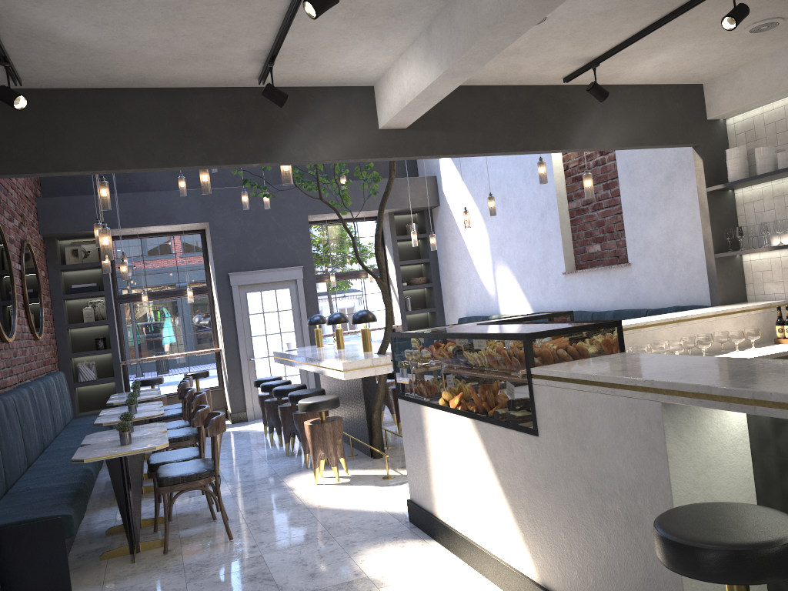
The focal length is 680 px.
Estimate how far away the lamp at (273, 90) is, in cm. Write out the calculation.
Edges: (269, 68), (286, 100)
True span ≈ 21.2 cm
Span in pixels = √((286 - 269)² + (100 - 68)²) = 36 px
Depth = focal length × true span / span in pixels = 680 × 21.2 / 36 = 400.4 cm
